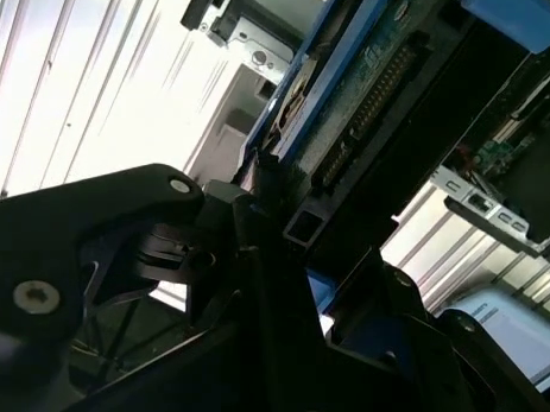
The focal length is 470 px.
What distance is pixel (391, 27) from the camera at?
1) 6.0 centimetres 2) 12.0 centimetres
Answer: 2)
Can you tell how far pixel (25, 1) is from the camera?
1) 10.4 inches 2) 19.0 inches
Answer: 2)
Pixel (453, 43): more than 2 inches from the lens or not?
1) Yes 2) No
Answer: 1)
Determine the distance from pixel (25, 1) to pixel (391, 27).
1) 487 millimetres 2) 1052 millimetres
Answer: 1)
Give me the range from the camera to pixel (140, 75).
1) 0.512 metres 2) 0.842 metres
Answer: 1)
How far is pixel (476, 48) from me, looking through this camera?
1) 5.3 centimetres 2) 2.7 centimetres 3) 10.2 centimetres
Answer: 3)
